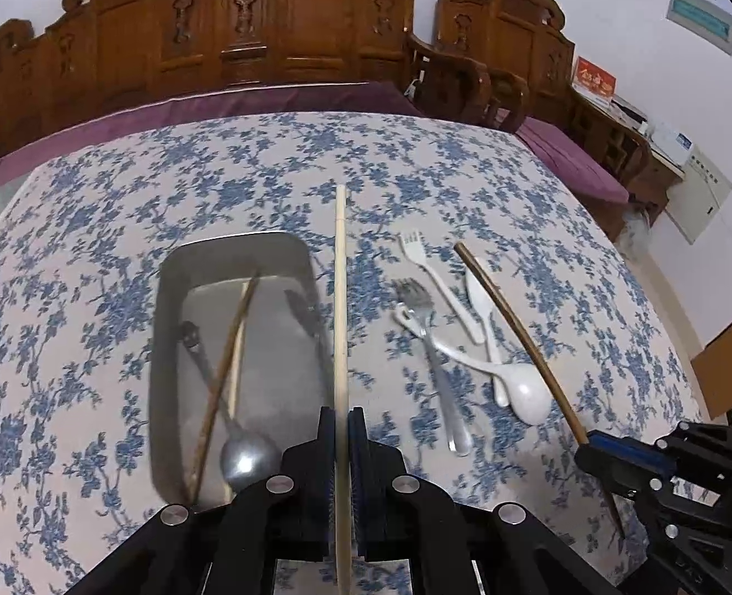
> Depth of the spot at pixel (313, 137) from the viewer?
0.512 m
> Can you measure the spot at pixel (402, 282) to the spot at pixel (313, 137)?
0.328 m
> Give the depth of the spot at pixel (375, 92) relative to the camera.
1.013 m
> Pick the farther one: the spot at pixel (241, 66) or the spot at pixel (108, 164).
The spot at pixel (241, 66)
